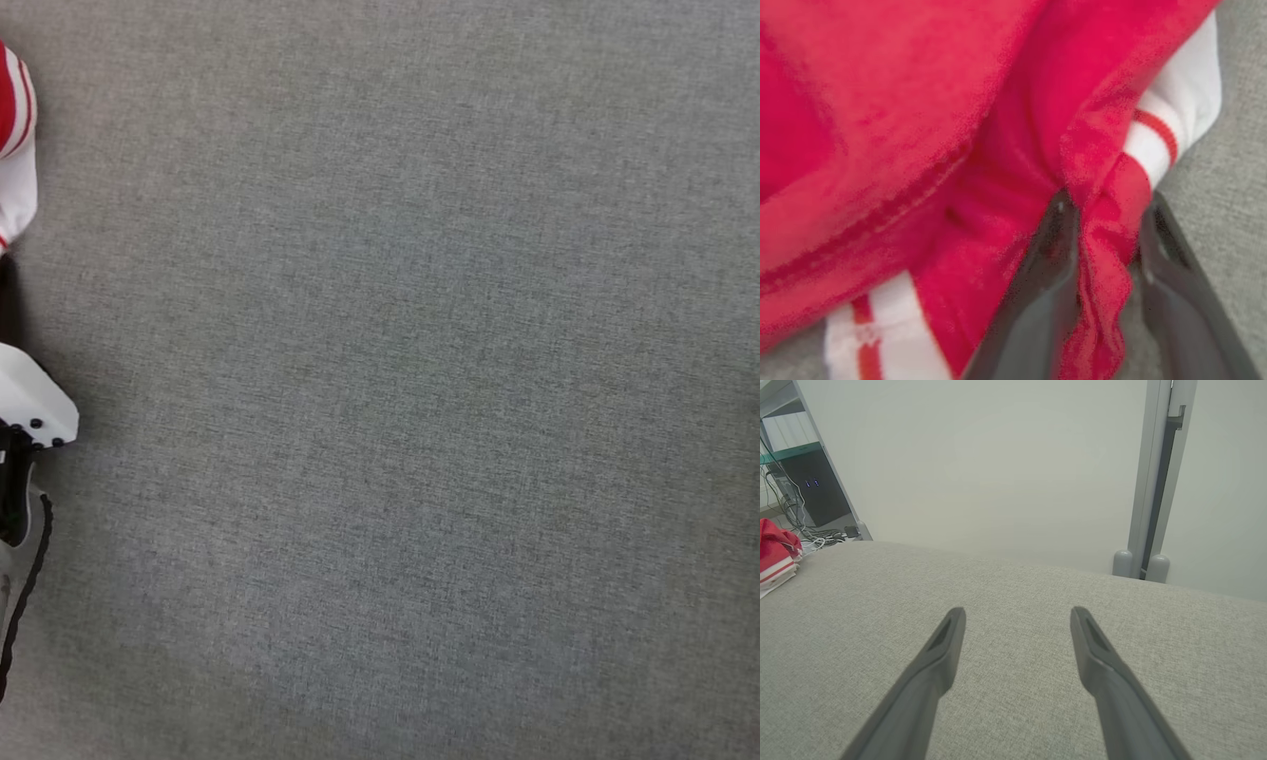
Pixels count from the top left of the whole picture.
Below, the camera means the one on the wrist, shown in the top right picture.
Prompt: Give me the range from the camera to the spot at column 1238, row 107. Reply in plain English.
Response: The spot at column 1238, row 107 sits 10.1 cm from the camera.

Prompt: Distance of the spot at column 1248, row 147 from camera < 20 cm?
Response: Yes.

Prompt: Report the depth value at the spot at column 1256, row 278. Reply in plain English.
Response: The distance from the camera to the spot at column 1256, row 278 is 8.2 cm.

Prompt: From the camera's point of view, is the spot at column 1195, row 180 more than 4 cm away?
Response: Yes.

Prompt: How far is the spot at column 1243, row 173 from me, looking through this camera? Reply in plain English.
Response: The spot at column 1243, row 173 has a depth from the camera of 9.3 cm.

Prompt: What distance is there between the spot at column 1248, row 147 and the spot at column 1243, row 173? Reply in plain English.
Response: Going straight from the spot at column 1248, row 147 to the spot at column 1243, row 173 covers 0.7 cm.

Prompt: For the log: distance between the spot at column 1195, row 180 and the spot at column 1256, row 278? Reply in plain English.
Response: A straight line from the spot at column 1195, row 180 to the spot at column 1256, row 278 would be 2.4 cm long.

